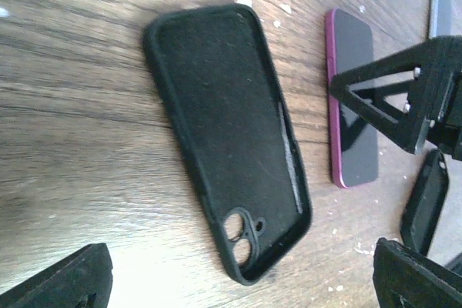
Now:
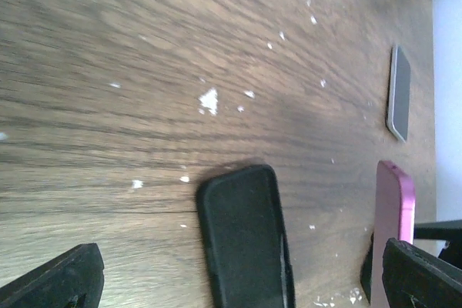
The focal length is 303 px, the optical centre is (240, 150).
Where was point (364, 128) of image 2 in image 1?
hidden
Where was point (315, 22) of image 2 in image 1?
out of view
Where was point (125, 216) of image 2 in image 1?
[155, 130]
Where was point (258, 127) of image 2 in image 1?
[296, 48]
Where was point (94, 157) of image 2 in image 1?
[116, 55]
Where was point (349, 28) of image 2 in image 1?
out of view
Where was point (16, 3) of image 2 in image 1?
out of view
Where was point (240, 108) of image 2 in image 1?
[276, 23]
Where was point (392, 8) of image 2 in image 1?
out of view
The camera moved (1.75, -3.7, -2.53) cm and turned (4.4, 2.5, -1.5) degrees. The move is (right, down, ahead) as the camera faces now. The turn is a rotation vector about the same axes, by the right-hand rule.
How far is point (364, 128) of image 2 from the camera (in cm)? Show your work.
In image 1: hidden, so can't triangulate
Depth ≈ 39.4 cm
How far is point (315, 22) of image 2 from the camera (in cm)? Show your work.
In image 1: out of view, so can't triangulate
Depth ≈ 31.9 cm
